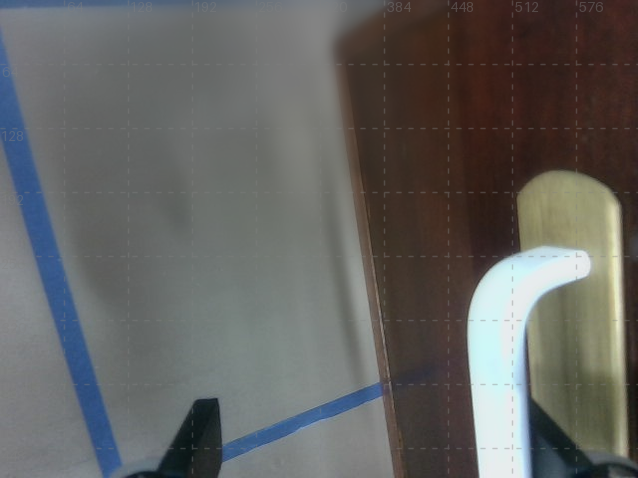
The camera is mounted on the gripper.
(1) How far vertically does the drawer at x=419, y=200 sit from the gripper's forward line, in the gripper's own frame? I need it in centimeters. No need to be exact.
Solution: up 7
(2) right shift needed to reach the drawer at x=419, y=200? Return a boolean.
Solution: True
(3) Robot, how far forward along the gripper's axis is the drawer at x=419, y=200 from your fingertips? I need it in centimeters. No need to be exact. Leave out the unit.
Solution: 7
